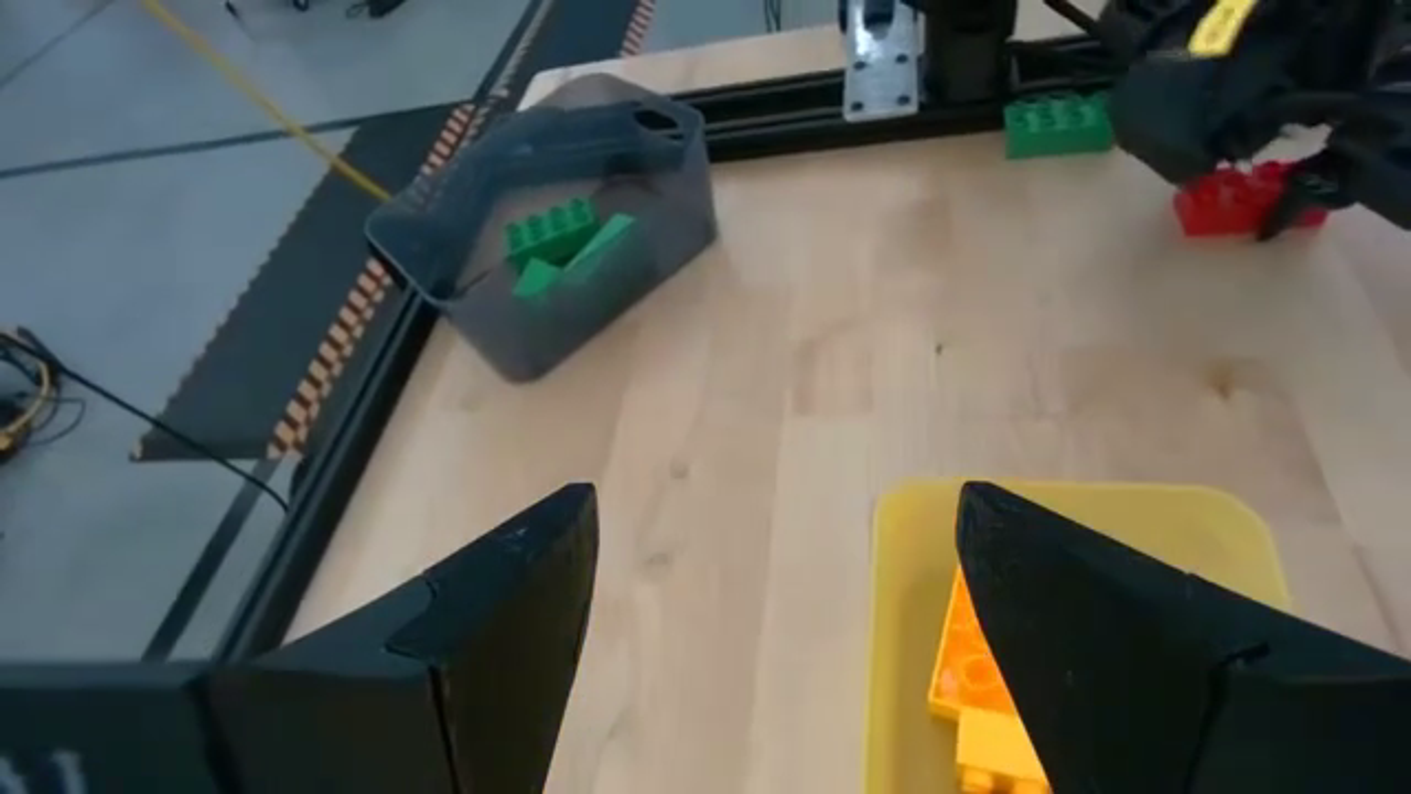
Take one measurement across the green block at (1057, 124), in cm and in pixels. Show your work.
Real span ~ 3.8 cm
Endpoints: (1055, 95), (1060, 155)
Span in the image = sqrt((1060 - 1055)**2 + (155 - 95)**2) = 60 px
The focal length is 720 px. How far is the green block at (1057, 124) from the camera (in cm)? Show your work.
Distance from the camera = focal length * real span / span in the image = 720 * 3.8 / 60 = 45.6 cm
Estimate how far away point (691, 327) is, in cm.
42.8
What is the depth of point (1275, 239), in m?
0.37
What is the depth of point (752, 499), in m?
0.35
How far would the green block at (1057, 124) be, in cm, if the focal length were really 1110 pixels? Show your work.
Distance from the camera = focal length * real span / span in the image = 1110 * 3.8 / 60 = 70.3 cm
